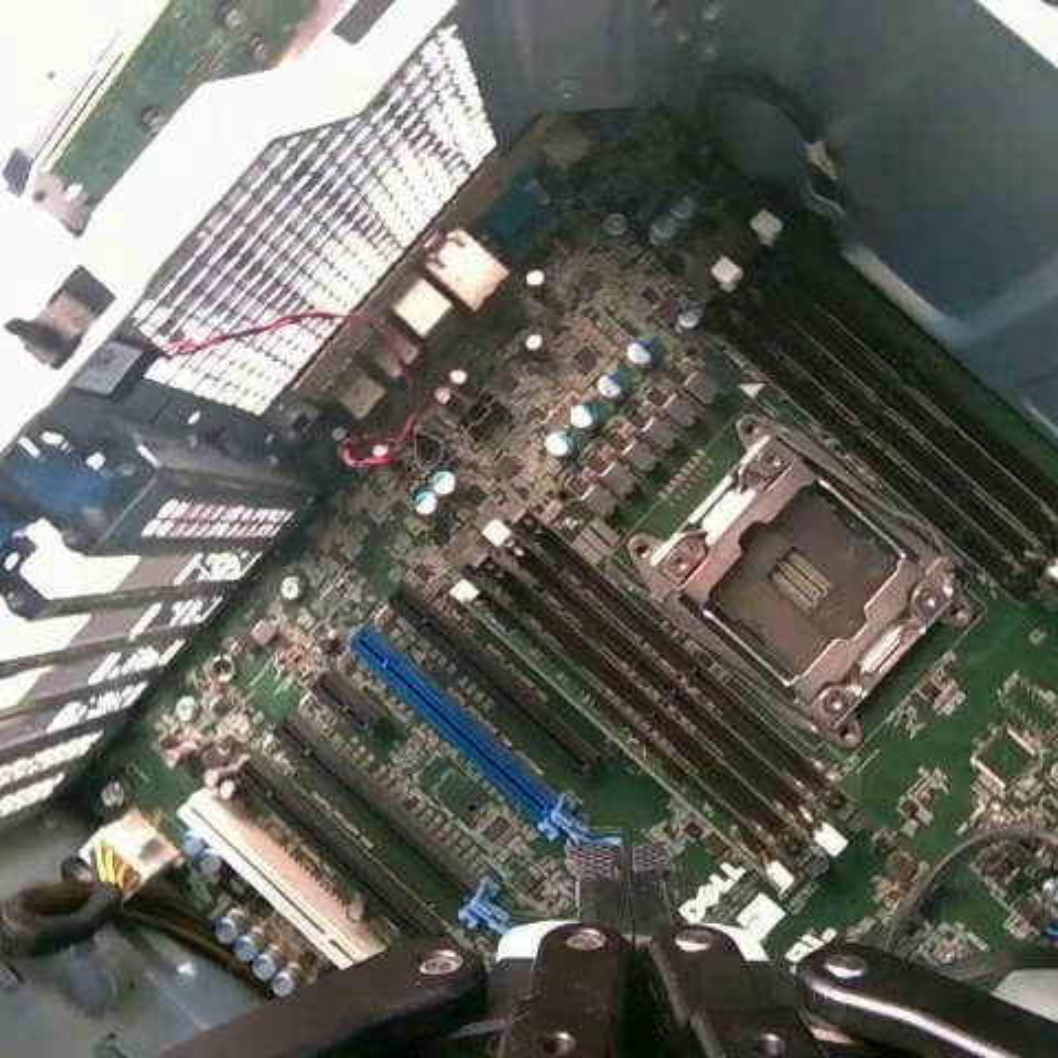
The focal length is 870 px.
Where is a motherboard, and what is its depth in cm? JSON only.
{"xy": [710, 583], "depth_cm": 29.2}
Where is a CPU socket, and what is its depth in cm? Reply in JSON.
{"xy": [794, 571], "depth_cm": 29.9}
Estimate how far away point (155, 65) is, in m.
0.26
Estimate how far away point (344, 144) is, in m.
0.20
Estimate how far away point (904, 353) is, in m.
0.29
